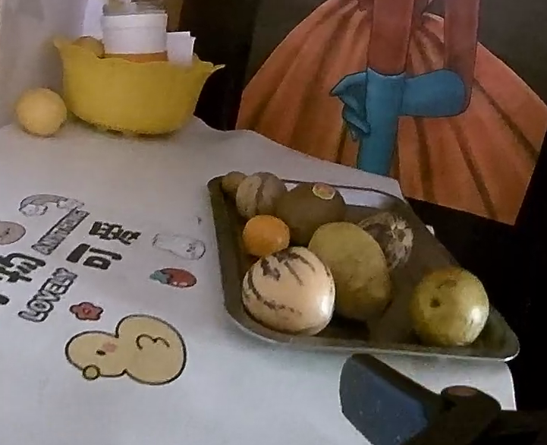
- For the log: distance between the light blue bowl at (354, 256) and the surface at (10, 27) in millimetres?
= not in frame
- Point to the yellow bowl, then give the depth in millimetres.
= (128, 94), 620mm
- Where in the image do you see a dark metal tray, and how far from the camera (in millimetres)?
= (451, 347), 334mm
